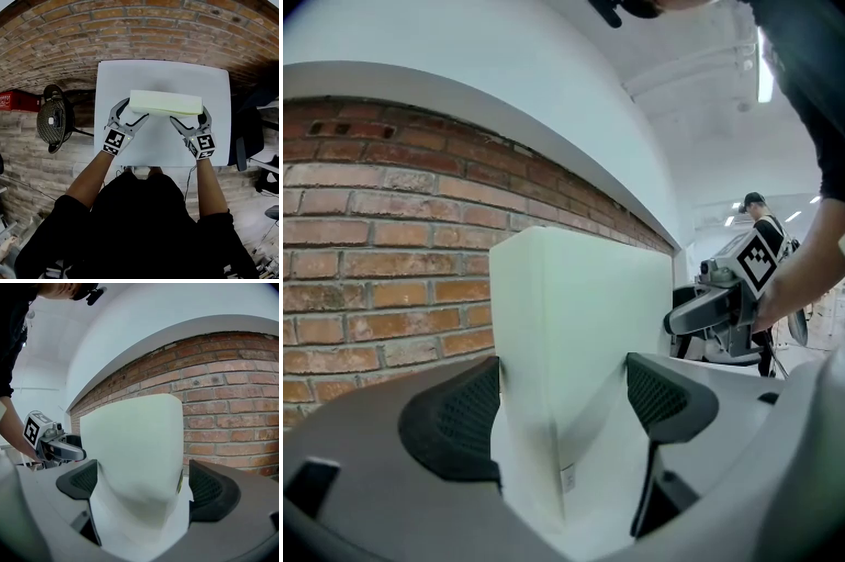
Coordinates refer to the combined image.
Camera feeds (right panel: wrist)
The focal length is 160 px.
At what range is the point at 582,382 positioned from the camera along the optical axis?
0.234ft

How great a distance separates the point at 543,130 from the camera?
34.3 cm

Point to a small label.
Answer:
[567,480]

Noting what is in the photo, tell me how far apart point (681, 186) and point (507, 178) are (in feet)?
9.988

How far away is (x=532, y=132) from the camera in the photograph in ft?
1.131

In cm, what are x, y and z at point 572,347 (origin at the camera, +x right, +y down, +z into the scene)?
(0.3, 2.9, 6.8)

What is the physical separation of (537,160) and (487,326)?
0.529 metres

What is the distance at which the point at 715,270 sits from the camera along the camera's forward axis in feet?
0.612

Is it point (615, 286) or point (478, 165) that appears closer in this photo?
point (615, 286)

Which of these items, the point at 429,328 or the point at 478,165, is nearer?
the point at 429,328

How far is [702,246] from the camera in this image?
3.829 metres

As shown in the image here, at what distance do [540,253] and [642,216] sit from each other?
45.21 inches

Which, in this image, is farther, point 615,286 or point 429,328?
point 429,328

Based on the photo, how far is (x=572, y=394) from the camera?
0.068 meters

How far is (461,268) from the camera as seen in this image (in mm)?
335

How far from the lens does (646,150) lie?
3.541 ft

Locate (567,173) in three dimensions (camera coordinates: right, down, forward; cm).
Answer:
(1.4, -41.9, 58.3)

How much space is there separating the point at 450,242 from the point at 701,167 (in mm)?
3473
